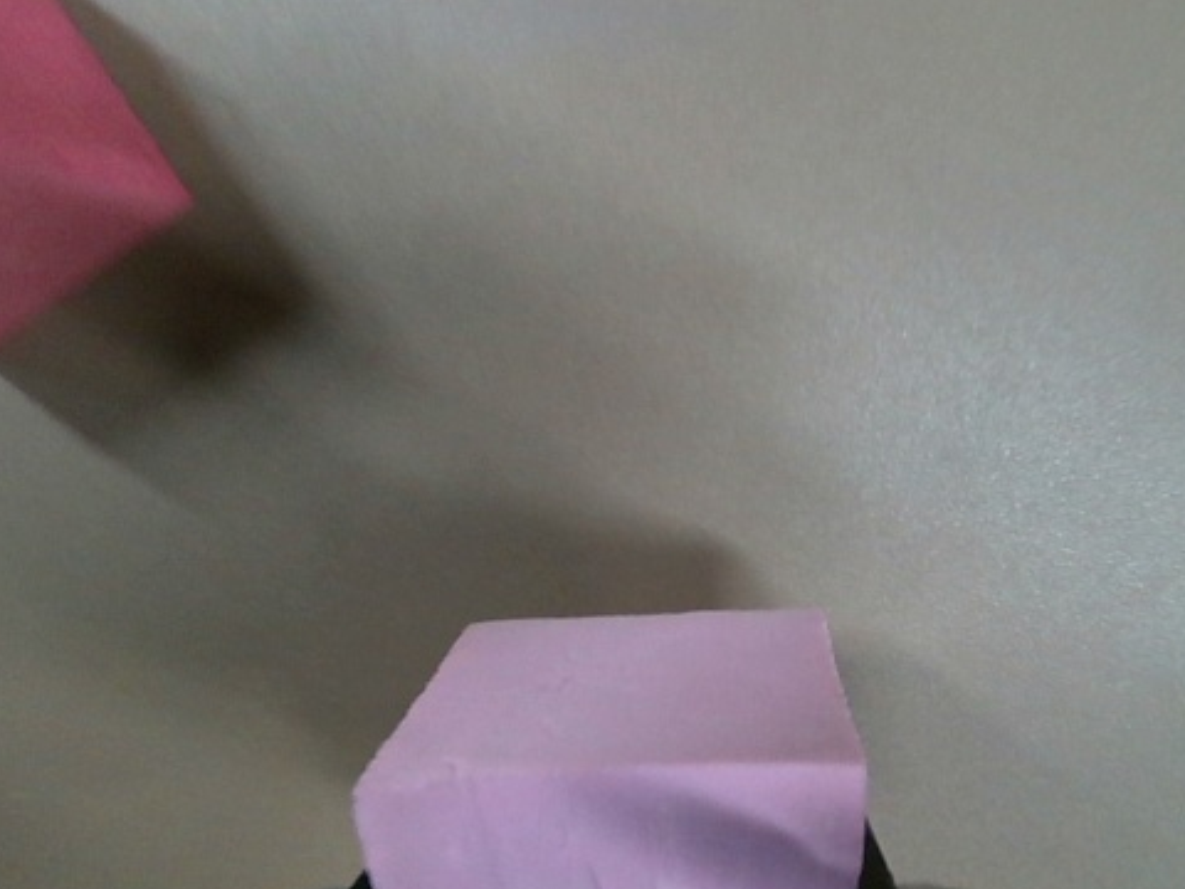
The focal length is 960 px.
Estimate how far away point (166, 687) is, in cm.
21.1
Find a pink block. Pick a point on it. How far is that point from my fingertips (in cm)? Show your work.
Where the fingertips would meet: pixel (639, 823), depth ≈ 16.4 cm
Pink block: pixel (611, 818), depth ≈ 11.5 cm
Forward = object depth - fingertip depth = 11.5 - 16.4 = -4.9 cm
Right of the fingertips ≈ 0.0 cm
Down from the fingertips ≈ -1.8 cm
Straight-line distance = sqrt(forward^2 + right^2 + down^2) = sqrt((-4.9)^2 + 0.0^2 + (-1.8)^2) = 5.2 cm
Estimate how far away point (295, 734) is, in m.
0.212
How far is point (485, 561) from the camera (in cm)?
20.7
